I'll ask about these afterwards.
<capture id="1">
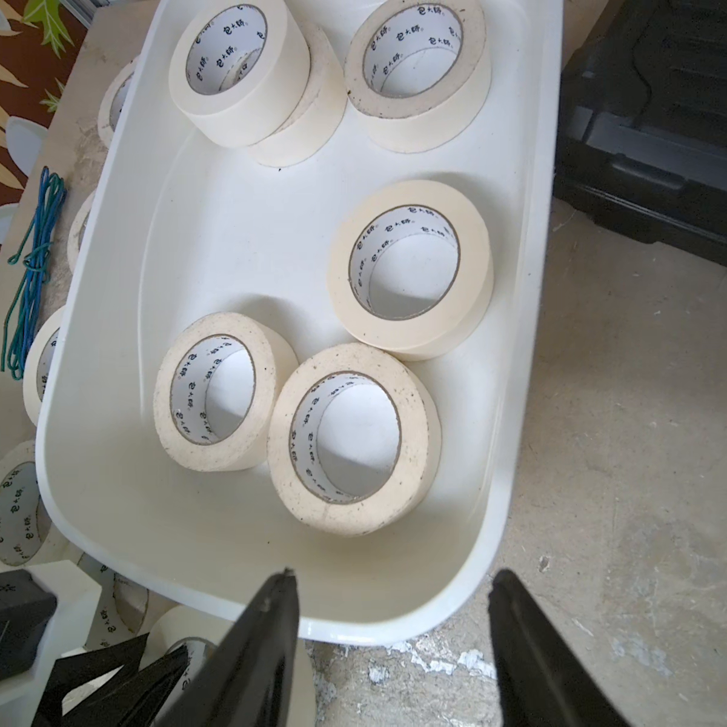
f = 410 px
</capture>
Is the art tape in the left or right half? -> Left.
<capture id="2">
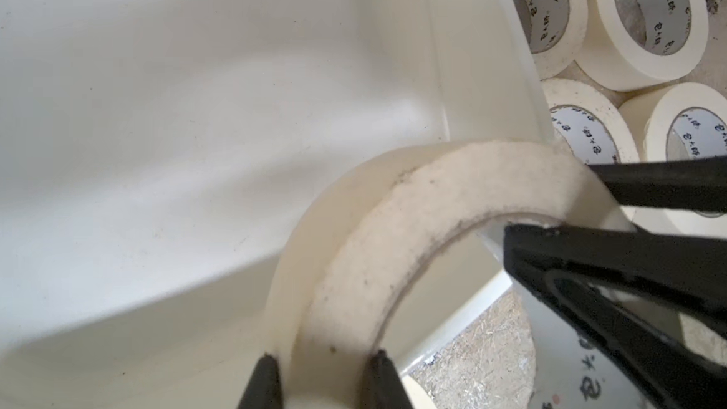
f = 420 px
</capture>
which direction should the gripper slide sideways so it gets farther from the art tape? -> Left.
